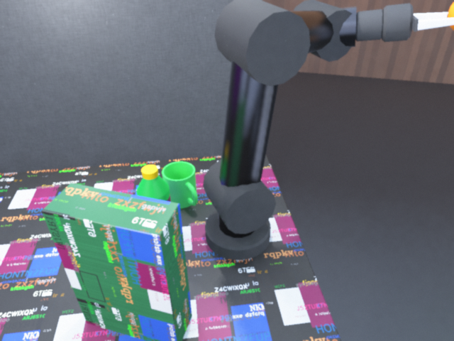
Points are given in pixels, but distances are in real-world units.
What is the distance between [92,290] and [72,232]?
0.117 m

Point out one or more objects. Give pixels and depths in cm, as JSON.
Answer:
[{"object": "mug", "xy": [182, 186], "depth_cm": 79.7}]

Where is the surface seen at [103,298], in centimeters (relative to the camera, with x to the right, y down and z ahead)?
(-18.0, 18.8, 53.9)

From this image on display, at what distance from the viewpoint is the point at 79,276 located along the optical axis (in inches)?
20.59

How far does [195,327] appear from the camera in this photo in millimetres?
594

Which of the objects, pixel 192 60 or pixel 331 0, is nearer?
pixel 192 60

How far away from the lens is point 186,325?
22.97 inches

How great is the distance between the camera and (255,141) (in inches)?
23.21

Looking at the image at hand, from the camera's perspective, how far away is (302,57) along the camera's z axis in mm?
523

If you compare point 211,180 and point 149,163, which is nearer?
point 211,180

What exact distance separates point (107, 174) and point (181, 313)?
500mm

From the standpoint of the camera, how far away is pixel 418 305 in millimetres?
1439

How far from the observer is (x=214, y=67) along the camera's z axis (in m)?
1.036

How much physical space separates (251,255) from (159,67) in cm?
59.3

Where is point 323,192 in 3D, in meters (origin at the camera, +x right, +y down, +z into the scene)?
(0.526, 0.122, 2.012)

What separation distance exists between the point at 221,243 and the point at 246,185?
134mm

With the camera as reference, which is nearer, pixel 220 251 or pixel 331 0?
pixel 220 251

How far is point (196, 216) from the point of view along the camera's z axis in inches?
31.82
